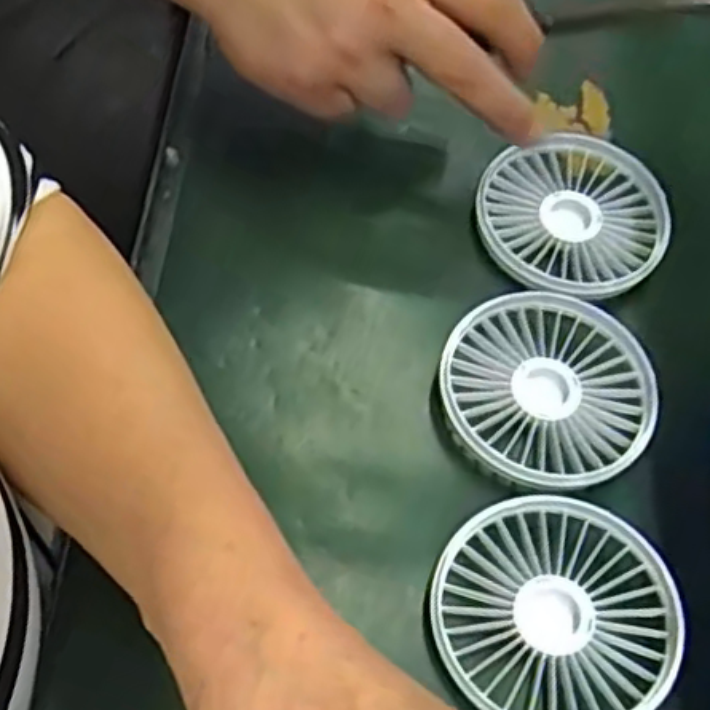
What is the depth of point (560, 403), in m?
0.370
